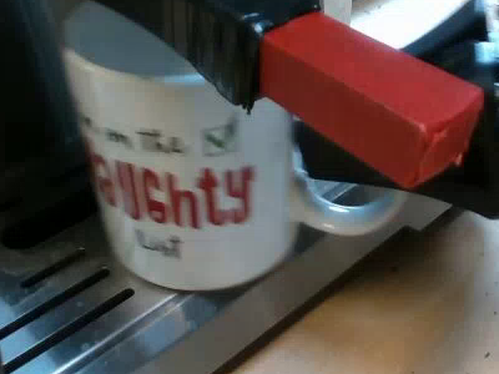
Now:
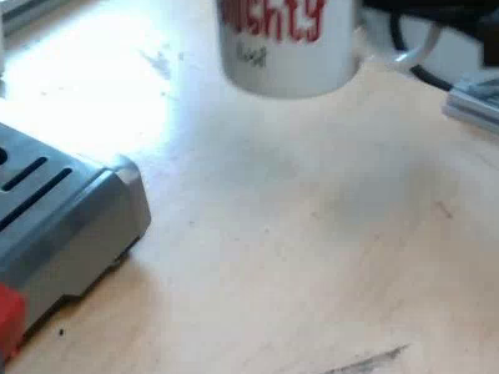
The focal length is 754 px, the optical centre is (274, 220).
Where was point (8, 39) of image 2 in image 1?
[353, 3]
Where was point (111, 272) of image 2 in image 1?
[447, 219]
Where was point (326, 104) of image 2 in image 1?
out of view
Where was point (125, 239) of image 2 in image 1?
hidden
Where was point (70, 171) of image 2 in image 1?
hidden
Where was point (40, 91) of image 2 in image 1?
hidden
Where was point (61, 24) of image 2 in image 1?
out of view
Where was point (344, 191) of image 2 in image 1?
out of view
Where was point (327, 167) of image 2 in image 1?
out of view
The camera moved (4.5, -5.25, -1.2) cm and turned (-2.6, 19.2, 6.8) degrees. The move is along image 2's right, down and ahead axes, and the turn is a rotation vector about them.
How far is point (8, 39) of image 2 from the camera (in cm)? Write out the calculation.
In image 1: (353, 3)
Lens distortion: small
Without the rotation = (353, 3) rotated by (2.6, -19.2, -6.8) degrees = (67, -34)
Shift in y = -34 − 39 = -73 px
Pixels from centre = -34 − 220 = -254 px
Depth = (focal length × move down − pixels from centre × move ahead) / shift = (754 × (-5.25) − (-254) × (-1.2)) / (-73) = (-3958.5 − 304.8) / (-73) = -4263.3 / (-73) = 58.4 cm
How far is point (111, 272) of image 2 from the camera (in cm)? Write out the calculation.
In image 1: (447, 219)
Lens distortion: small
Without the rotation = (447, 219) rotated by (2.6, -19.2, -6.8) degrees = (188, 180)
Shift in y = 180 − 272 = -92 px
Pixels from centre = 180 − 220 = -40 px
Depth = (focal length × move down − pixels from centre × move ahead) / shift = (754 × (-5.25) − (-40) × (-1.2)) / (-92) = (-3958.5 − 48) / (-92) = -4006.5 / (-92) = 43.5 cm
